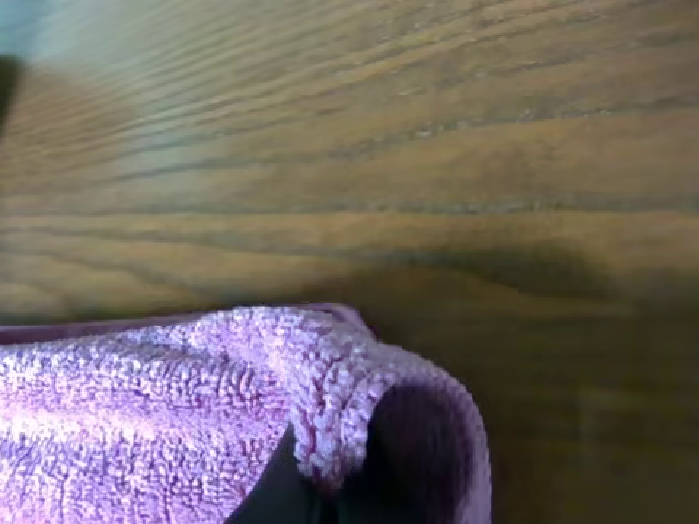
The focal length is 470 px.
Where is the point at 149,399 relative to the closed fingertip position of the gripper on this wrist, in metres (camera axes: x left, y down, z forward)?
(0.052, 0.005, 0.036)

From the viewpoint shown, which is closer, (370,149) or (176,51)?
(370,149)

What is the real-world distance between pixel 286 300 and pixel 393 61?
8.1 centimetres

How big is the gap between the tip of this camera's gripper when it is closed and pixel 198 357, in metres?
0.052

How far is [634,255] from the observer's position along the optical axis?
0.102 m

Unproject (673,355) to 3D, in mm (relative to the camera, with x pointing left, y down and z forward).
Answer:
(-63, 18, 95)

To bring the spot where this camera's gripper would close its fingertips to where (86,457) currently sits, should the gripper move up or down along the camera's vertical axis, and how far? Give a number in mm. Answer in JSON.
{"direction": "down", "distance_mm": 26}

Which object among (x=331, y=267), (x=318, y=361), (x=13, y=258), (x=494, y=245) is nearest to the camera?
(x=318, y=361)

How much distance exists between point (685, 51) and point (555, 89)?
0.027 metres

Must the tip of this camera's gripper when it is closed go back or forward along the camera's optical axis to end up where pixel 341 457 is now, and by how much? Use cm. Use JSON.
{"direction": "back", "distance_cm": 2.7}

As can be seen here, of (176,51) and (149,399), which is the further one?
(176,51)

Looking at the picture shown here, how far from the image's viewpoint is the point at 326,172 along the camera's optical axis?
0.148 m

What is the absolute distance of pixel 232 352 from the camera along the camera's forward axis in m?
0.124

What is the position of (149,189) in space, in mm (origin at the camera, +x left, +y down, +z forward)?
(83, -30, 191)

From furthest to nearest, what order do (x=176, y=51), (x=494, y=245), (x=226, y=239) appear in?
1. (x=176, y=51)
2. (x=226, y=239)
3. (x=494, y=245)

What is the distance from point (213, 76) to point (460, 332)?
14.5cm

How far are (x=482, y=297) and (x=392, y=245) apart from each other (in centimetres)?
2.9

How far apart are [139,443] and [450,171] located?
118 millimetres

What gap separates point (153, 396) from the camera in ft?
0.428

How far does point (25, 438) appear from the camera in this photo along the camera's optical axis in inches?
6.03

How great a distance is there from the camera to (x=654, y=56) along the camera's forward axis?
111mm

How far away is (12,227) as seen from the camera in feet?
0.795

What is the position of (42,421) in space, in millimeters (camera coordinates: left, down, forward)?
(100, 52, 149)

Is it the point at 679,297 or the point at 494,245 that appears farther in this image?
the point at 494,245

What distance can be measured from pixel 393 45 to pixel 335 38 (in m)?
0.025

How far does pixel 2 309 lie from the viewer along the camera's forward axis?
22.5 centimetres

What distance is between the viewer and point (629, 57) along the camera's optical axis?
0.114 metres
